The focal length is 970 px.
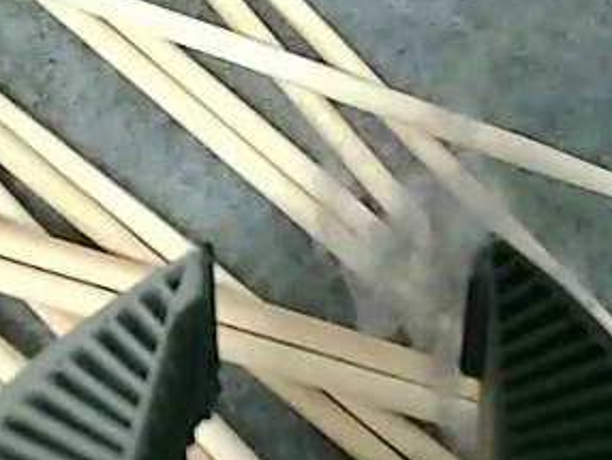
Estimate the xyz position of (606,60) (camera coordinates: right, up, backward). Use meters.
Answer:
(0.063, 0.036, -0.202)

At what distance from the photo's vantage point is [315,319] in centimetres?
17.5

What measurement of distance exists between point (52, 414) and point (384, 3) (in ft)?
0.422

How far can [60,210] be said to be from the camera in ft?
0.602

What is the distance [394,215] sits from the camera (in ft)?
0.620

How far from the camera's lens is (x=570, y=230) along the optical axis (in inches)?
7.58

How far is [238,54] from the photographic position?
0.191 metres

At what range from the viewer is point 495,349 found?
0.112 m

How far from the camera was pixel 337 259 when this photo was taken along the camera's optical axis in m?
0.188

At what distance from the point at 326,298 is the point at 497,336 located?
0.078 metres

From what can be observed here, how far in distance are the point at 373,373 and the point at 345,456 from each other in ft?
0.059

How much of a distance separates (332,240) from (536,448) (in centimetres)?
9.5

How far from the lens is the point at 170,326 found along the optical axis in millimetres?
116

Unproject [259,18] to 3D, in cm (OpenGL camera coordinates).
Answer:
(-1.0, 4.4, -19.9)

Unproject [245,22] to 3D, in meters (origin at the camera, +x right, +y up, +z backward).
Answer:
(-0.013, 0.043, -0.196)

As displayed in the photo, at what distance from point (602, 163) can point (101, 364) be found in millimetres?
124

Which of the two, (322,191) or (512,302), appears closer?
(512,302)

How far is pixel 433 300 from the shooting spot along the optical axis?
0.608 feet

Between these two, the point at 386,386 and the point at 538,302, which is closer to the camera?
the point at 538,302

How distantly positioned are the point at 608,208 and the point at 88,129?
0.344 feet

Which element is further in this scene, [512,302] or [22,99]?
[22,99]
